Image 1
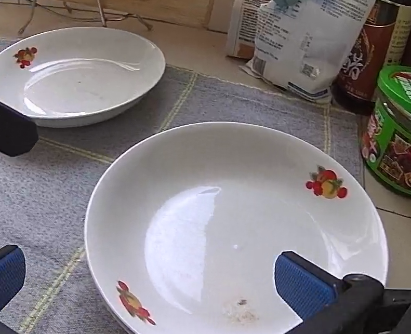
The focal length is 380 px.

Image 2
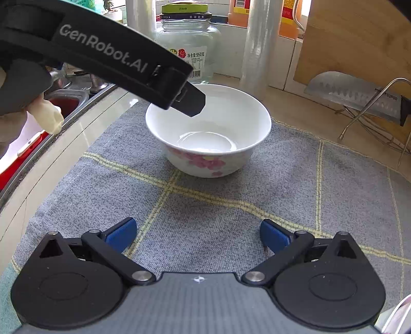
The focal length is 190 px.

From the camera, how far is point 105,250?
The camera is 0.070 m from point 105,250.
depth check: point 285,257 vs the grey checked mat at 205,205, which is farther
The more distant is the grey checked mat at 205,205.
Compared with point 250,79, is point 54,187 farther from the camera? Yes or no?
No.
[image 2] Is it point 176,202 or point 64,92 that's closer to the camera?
Closer: point 176,202
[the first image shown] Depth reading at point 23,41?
Close to 0.382 m.
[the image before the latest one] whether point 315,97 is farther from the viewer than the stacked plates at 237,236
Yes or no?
Yes.
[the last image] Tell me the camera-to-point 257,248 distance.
That's 0.139 m.
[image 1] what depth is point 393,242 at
0.273 m or so.
